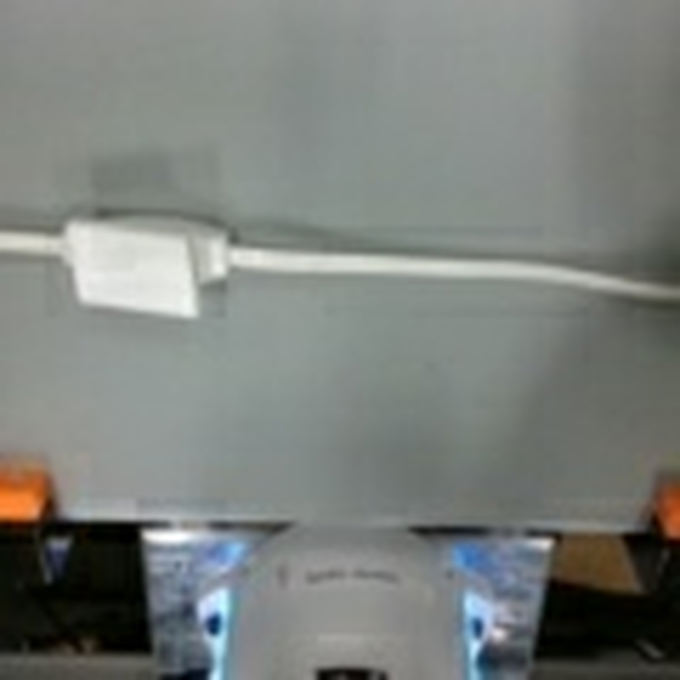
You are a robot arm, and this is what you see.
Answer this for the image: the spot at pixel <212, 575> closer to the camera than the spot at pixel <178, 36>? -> no
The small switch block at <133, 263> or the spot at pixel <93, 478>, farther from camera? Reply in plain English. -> I think the spot at pixel <93, 478>.
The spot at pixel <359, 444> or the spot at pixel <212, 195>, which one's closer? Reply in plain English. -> The spot at pixel <212, 195>.
